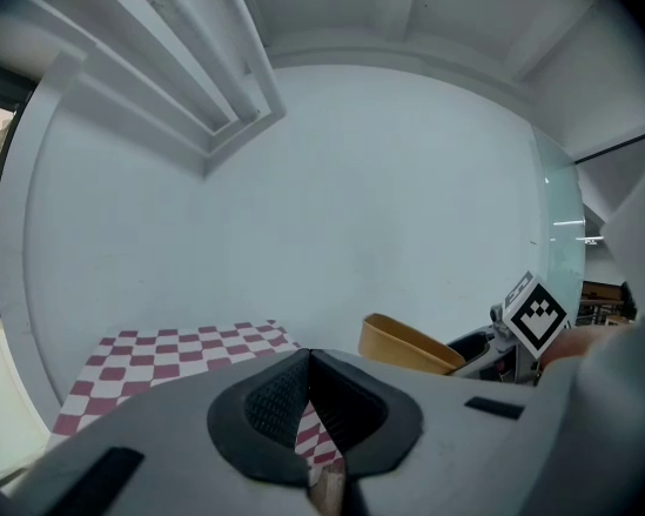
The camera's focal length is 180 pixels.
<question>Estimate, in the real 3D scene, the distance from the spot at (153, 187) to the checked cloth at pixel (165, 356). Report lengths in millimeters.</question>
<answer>784</answer>
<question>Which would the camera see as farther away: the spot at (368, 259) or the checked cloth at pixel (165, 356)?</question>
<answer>spot at (368, 259)</answer>
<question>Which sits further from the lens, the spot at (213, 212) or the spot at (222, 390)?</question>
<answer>spot at (213, 212)</answer>
